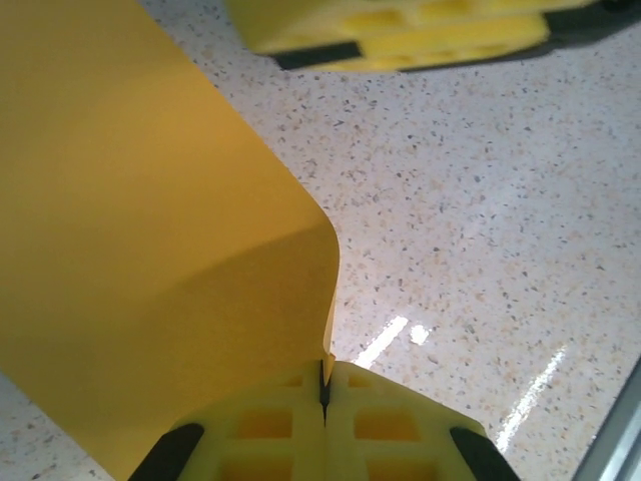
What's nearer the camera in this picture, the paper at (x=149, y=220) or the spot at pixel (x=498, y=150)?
That's the paper at (x=149, y=220).
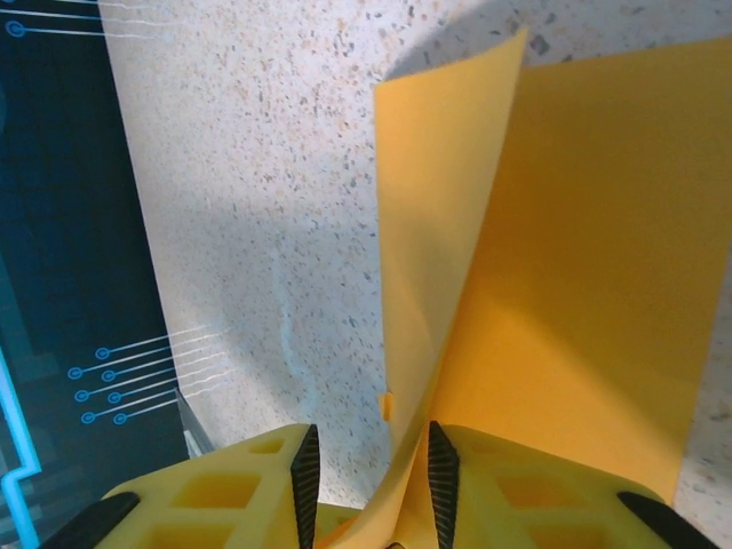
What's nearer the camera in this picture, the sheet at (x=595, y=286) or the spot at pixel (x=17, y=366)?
That's the sheet at (x=595, y=286).
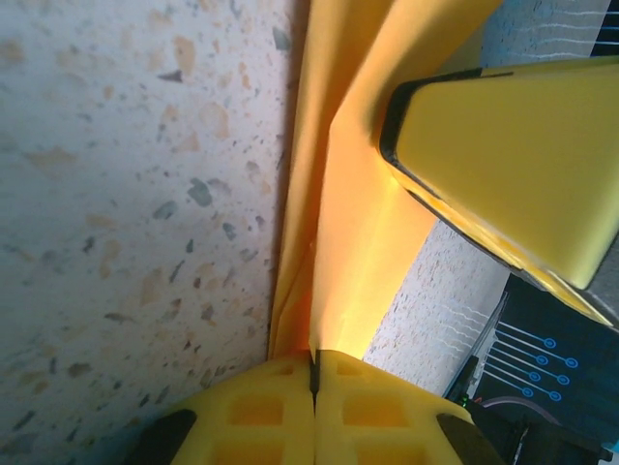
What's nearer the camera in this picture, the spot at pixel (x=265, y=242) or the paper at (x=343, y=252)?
That's the spot at pixel (x=265, y=242).
